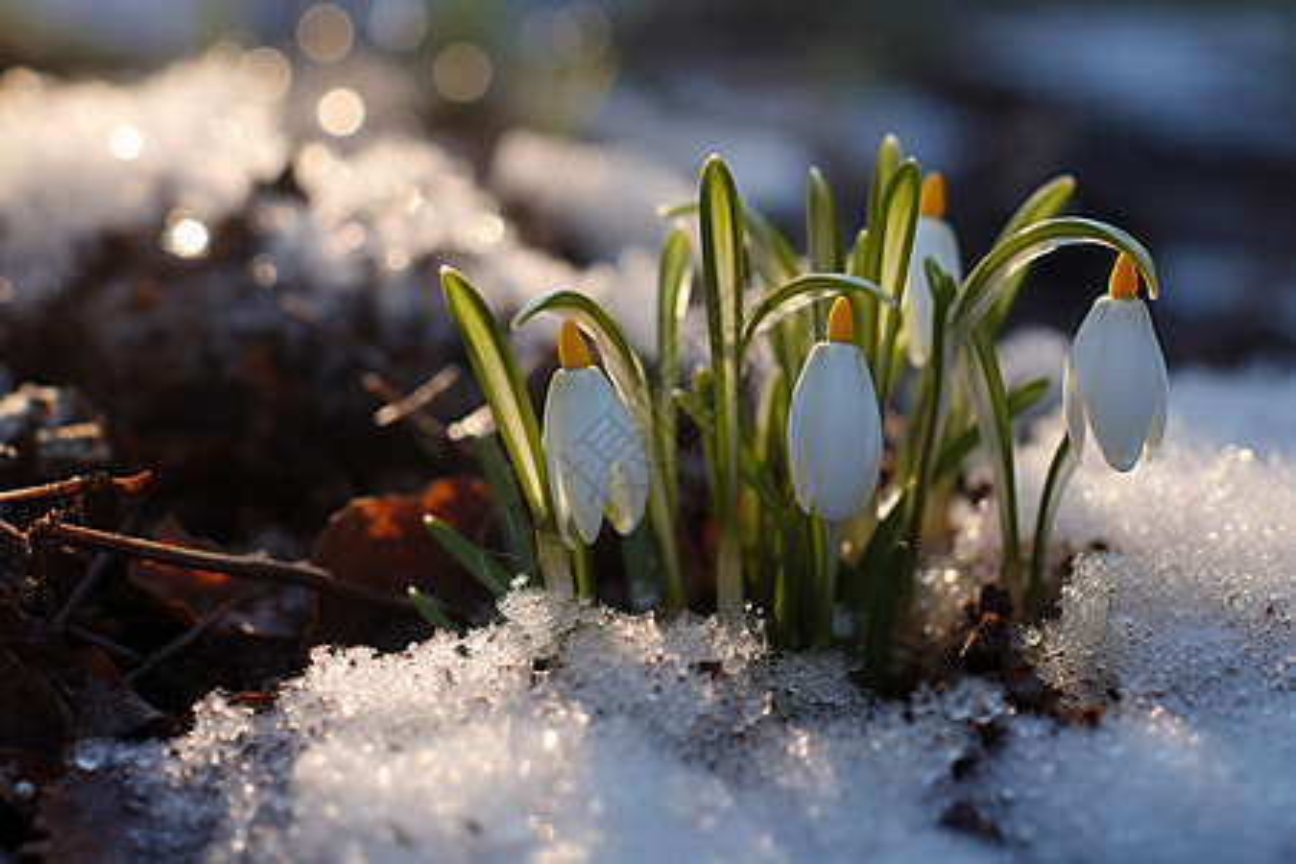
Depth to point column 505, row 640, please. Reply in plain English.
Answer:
27.4 centimeters from the camera.
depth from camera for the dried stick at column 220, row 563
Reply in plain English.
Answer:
28.8 centimeters, roughly.
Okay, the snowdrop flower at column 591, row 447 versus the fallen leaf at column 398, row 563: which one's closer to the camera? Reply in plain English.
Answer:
The snowdrop flower is nearer the lens.
